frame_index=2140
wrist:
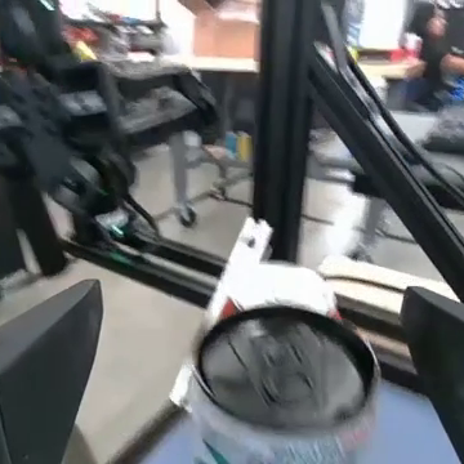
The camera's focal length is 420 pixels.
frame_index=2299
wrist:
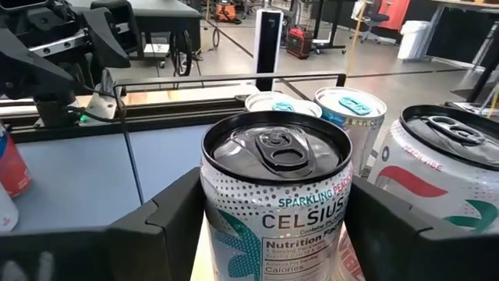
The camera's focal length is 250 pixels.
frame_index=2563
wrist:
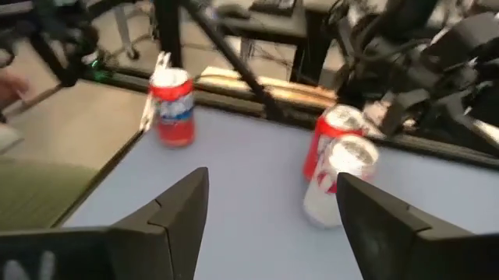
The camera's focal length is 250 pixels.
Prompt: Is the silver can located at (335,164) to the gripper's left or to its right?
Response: The silver can located at (335,164) is positioned to the gripper's right.

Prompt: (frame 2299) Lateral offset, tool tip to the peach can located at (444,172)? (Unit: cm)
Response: The arm's lateral step to align the jaws with the peach can located at (444,172) is 6.5 centimeters right.

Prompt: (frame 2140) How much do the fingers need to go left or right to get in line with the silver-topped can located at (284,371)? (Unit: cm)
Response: The side-to-side move that centers the gripper on the silver-topped can located at (284,371) is 0.9 centimeters right.

